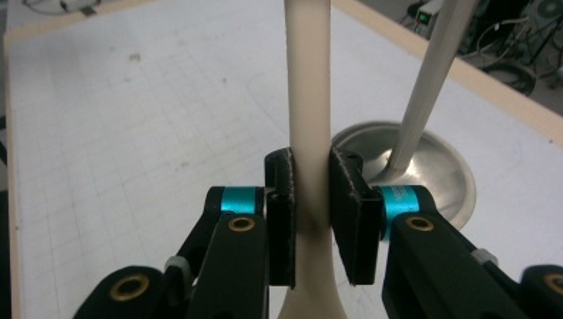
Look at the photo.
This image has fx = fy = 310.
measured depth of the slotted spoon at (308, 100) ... 9.2 centimeters
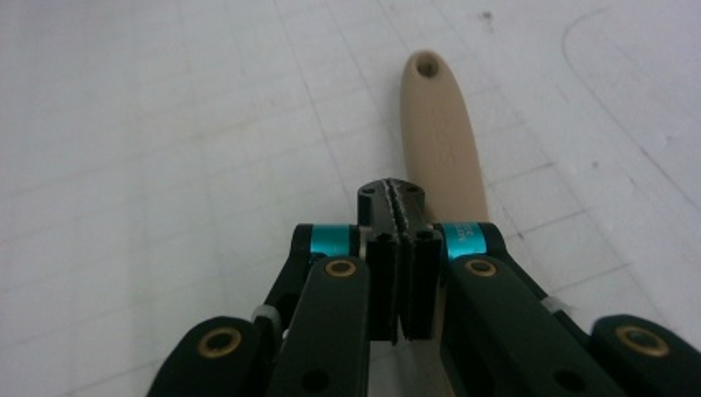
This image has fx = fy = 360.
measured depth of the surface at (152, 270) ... 11.5 centimeters
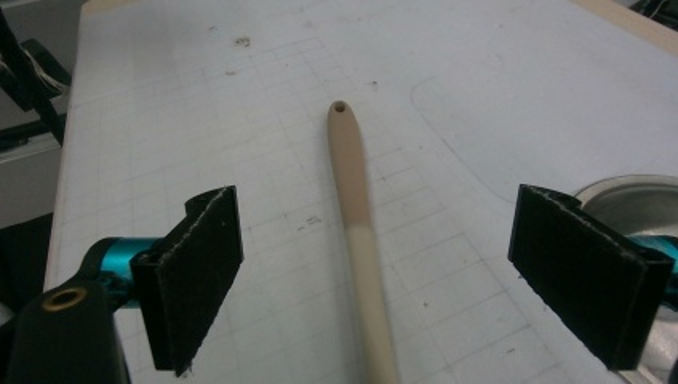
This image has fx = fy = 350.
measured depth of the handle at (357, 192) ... 22.2 centimeters
